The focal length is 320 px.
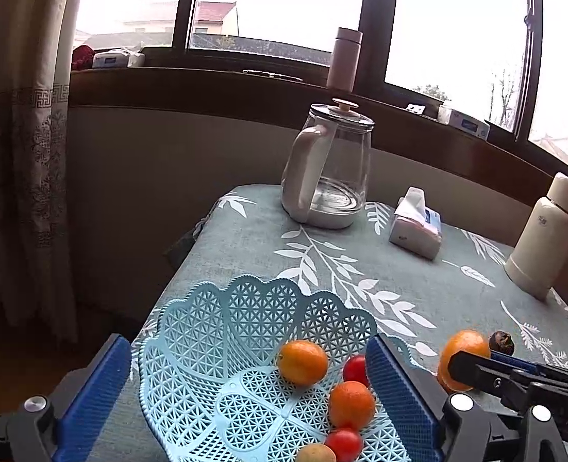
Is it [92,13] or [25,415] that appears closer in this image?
[25,415]

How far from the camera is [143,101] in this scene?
2.375 feet

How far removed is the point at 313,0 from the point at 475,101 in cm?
56.9

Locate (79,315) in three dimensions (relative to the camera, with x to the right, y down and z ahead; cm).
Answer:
(-80.1, 32.7, 102.9)

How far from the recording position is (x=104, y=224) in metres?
0.880

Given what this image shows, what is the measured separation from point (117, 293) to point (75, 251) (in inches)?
8.53

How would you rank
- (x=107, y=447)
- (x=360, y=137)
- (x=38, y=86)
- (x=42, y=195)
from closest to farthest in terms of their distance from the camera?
(x=107, y=447) → (x=360, y=137) → (x=38, y=86) → (x=42, y=195)

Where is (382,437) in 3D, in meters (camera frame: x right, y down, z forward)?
(0.080, 0.154, 0.197)

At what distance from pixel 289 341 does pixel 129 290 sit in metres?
0.888

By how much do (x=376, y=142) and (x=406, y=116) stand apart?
103 millimetres

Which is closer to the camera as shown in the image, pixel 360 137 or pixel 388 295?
pixel 388 295

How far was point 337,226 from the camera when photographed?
53.7cm

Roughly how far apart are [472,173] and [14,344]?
1.644 meters

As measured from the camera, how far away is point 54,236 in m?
0.756

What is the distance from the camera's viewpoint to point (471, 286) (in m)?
0.458

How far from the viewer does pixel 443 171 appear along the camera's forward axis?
74.6cm

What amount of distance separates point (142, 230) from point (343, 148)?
0.652 meters

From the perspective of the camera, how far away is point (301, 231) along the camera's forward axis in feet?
1.638

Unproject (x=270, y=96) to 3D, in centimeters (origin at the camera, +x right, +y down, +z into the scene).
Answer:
(-2.5, -31.8, 70.7)

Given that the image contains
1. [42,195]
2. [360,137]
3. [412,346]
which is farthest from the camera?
[42,195]

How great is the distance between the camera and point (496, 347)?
324 millimetres

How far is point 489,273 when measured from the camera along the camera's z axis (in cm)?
52.2

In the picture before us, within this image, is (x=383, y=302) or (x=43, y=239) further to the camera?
(x=43, y=239)
